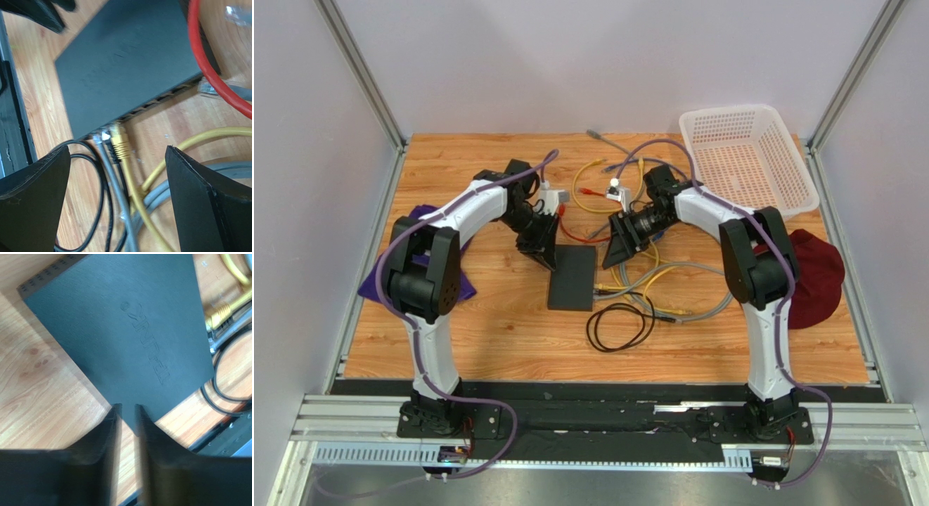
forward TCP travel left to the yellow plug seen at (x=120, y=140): 3.9 centimetres
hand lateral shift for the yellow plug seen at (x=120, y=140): right by 0.3 centimetres
